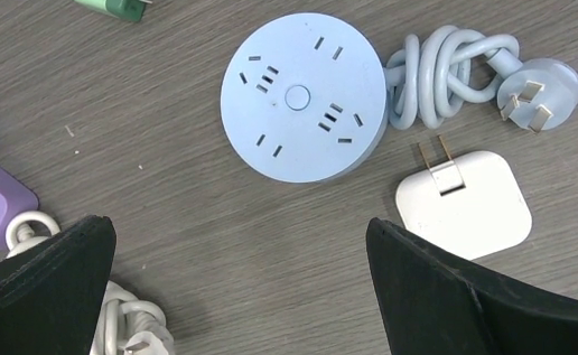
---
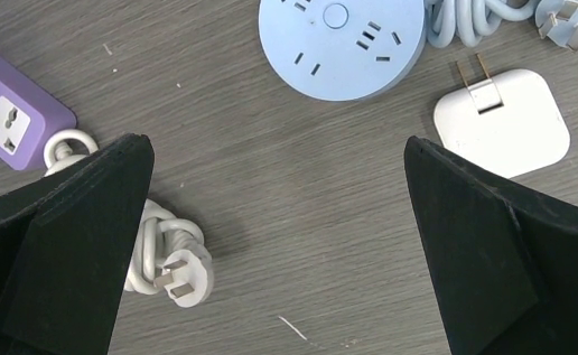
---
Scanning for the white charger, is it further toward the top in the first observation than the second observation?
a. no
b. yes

a

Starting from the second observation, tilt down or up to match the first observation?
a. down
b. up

b

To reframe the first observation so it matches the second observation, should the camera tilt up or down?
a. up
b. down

b

